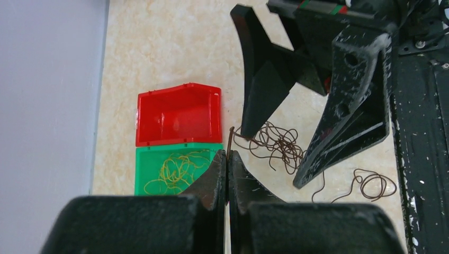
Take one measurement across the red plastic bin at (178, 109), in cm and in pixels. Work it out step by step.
Real size ≈ 18.3 cm
Edge pixels: (137, 116), (220, 112)
Size in pixels = √((220 − 137)² + (116 − 112)²) = 83 px
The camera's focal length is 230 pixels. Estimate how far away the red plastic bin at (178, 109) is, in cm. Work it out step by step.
Depth = focal length × real size ÷ size in pixels = 230 × 18.3 ÷ 83 = 50.7 cm
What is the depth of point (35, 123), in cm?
53.1
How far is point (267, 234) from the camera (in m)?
0.031
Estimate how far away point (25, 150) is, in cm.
50.9
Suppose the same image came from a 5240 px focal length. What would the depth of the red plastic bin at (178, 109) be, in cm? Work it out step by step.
Depth = focal length × real size ÷ size in pixels = 5240 × 18.3 ÷ 83 = 1155.3 cm
